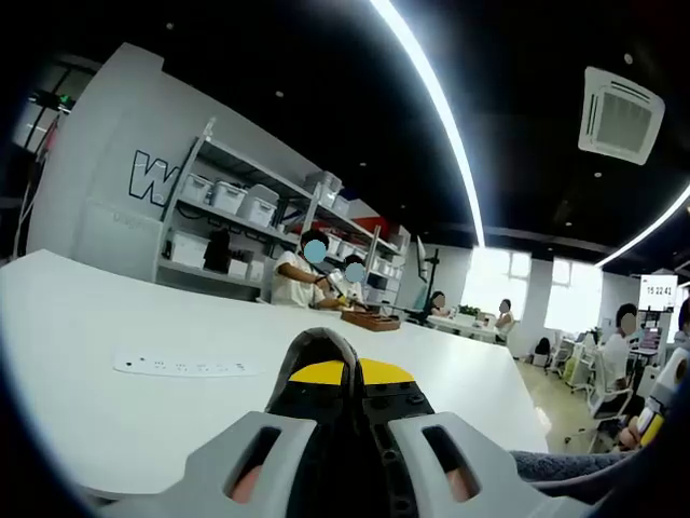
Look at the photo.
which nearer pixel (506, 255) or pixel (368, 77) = pixel (368, 77)
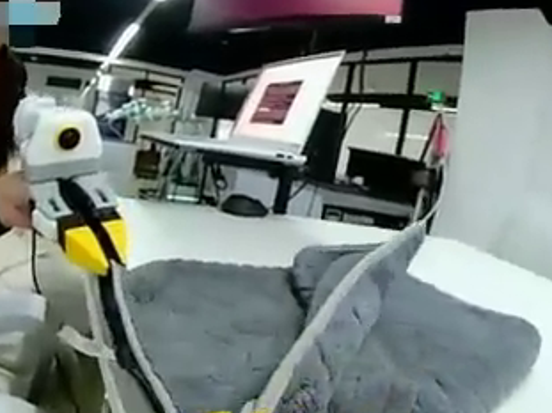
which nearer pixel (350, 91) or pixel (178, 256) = pixel (178, 256)
